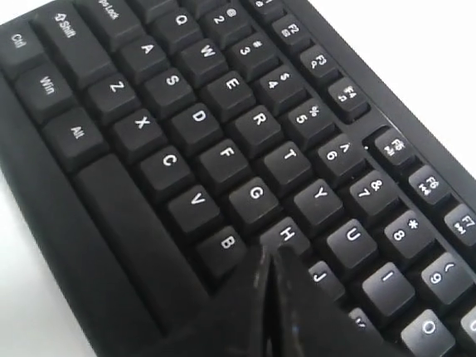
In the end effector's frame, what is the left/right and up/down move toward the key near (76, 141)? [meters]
left: 0.070 m, then up: 0.035 m
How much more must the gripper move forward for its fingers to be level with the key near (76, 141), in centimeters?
around 4.6 cm
